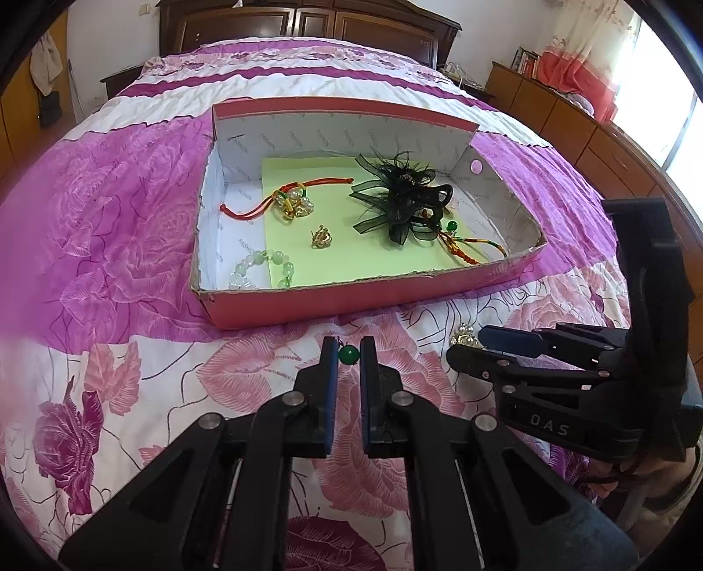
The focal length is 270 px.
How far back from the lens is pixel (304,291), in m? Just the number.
0.133

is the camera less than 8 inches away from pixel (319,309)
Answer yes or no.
Yes.

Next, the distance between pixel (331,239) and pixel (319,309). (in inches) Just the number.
2.8

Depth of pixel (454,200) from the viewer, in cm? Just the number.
27.7

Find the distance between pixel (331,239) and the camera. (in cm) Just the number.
20.7

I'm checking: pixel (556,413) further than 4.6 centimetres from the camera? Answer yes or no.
Yes.

